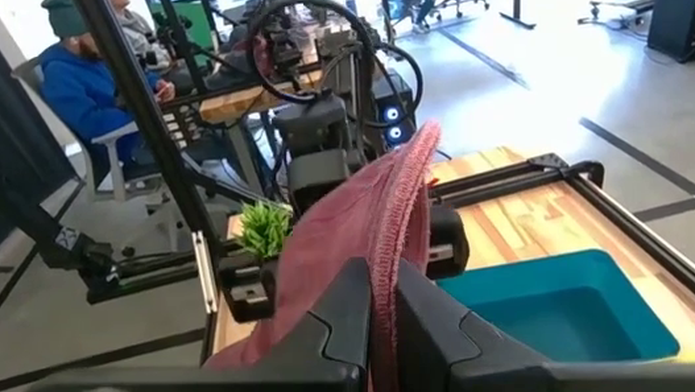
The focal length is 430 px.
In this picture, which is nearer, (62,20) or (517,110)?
(62,20)

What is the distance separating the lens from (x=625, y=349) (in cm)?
56.1

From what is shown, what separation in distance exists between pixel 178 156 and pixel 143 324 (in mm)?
1534

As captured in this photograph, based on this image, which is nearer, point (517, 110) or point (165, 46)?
point (165, 46)

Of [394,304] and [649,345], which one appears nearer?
[394,304]

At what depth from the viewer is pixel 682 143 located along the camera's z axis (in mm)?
2435

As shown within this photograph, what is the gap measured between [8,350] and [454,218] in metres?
2.470

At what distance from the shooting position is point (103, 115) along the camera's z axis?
1865 millimetres

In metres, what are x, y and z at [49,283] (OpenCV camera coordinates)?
(-1.676, 0.490, 2.370)

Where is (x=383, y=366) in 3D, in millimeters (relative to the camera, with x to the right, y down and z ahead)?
(7, 35, 87)

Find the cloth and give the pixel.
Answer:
[335, 227]

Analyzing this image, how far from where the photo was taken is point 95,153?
1973mm

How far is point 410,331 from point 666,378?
46mm

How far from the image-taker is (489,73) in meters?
3.855

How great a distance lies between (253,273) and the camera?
31.7cm

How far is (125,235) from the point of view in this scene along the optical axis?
8.460 feet

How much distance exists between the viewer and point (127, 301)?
2095 mm

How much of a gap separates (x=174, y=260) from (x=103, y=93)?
4.417 feet
